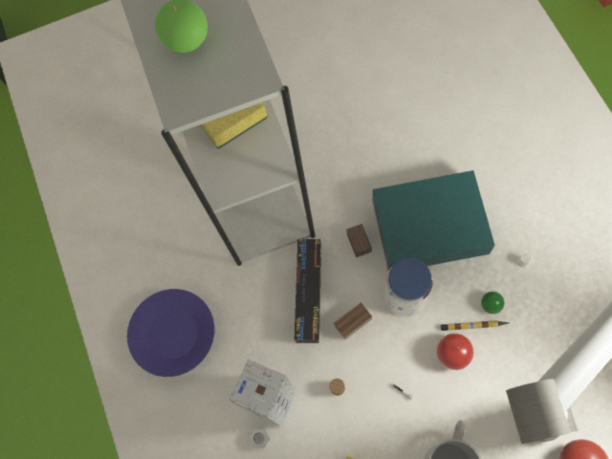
1. What's the as-the-crow-flies distance from the block at (x=359, y=240) to the jar at (x=407, y=287) in centimetres? No need to be exact. Tell me briefly.
Approximately 18 cm.
2. What's the as-the-crow-flies distance from the box at (x=433, y=220) to point (x=461, y=358) in centimetres? No need to be exact. Tell me briefly.
Approximately 26 cm.
3. What's the as-the-crow-flies distance from point (x=558, y=370) to the ball at (x=492, y=302) in centimetres? No need to be exact. Tell me briefly.
Approximately 42 cm.
4. What's the as-the-crow-flies distance from point (x=265, y=224) to point (x=148, y=77) in centimetres? No need to be exact. Tell me briefly.
Approximately 56 cm.
5. What's the as-the-crow-flies distance from point (x=591, y=90) to point (x=461, y=437) in centimetres? No need to be exact. Tell me briefly.
Approximately 78 cm.
